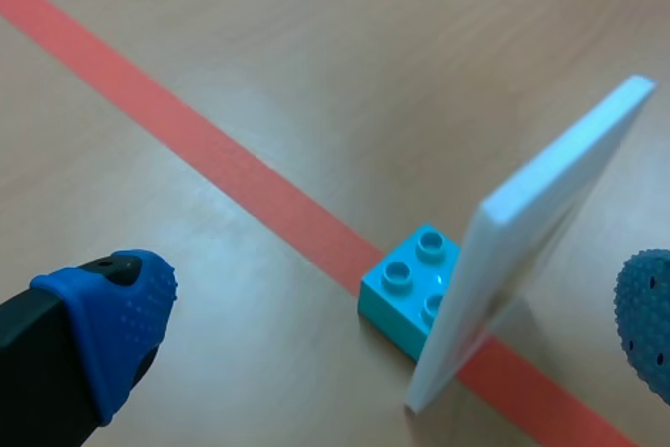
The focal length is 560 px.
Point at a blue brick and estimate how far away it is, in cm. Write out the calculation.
Position in the image: (401, 289)
Endpoints: (384, 333), (427, 225)
Size in the image = √((427 - 384)² + (333 - 225)²) = 116 px
True size ≈ 3.5 cm
Depth = focal length · true size / size in the image = 560 · 3.5 / 116 = 16.9 cm
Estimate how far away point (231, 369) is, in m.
0.163
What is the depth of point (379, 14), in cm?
24.7
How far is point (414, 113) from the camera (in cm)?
22.1
